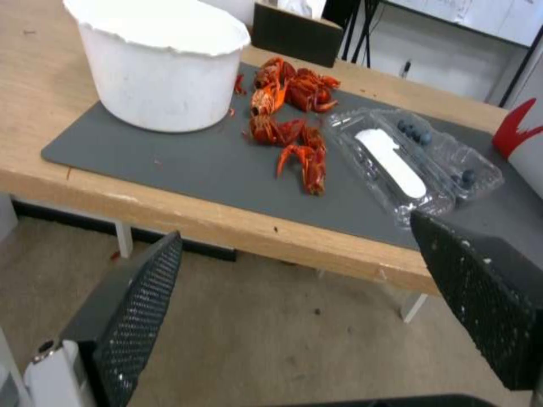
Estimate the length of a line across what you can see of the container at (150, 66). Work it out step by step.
Physical size ≈ 18.4 cm
Opposite edges: (90, 66), (238, 66)
Size in the image = 238 − 90 = 148 px
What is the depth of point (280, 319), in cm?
113.0
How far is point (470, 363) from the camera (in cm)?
121.4
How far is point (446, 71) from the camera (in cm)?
294.2
